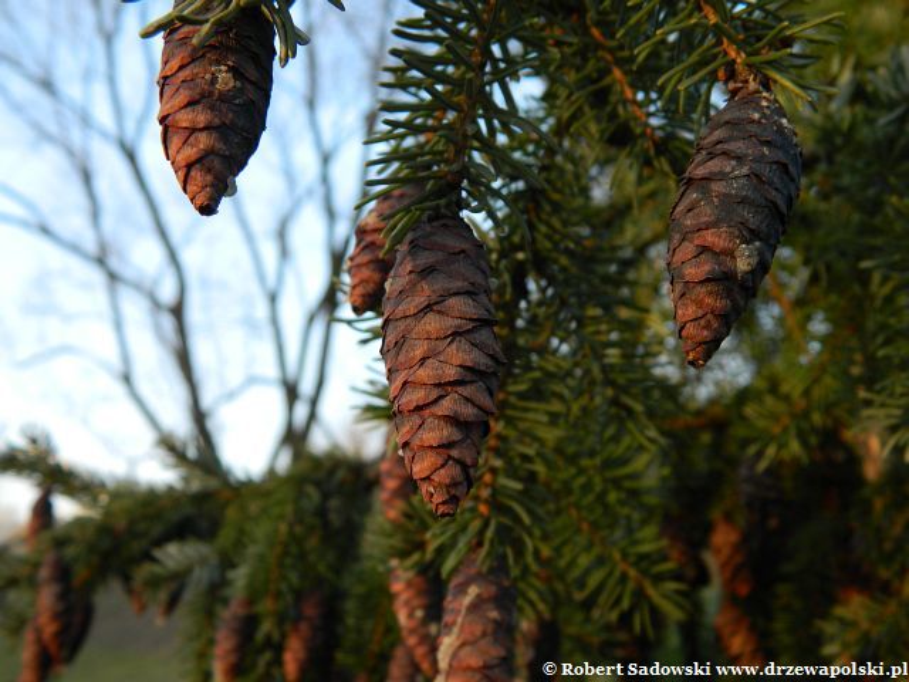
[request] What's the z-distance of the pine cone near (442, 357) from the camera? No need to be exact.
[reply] About 21 cm.
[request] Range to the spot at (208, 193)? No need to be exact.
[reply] About 19 cm.
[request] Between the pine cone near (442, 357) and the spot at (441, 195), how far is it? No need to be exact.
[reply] About 4 cm.
